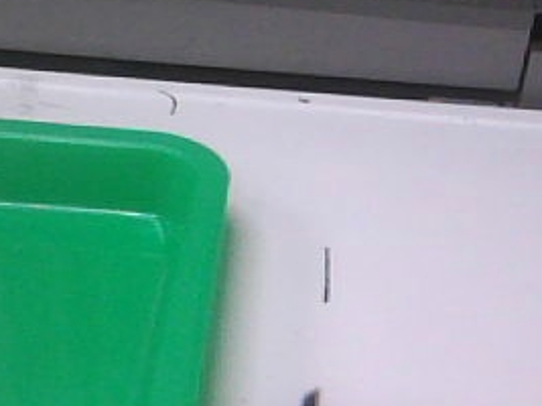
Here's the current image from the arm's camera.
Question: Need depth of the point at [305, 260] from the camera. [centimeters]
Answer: about 40.9 cm

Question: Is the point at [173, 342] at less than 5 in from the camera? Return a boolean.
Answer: false

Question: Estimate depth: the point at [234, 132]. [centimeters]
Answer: about 50.0 cm

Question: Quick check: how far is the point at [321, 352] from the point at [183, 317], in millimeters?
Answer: about 60 mm

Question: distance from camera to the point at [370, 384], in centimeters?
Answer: about 34.6 cm

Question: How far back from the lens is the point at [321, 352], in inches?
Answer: about 14.1 in

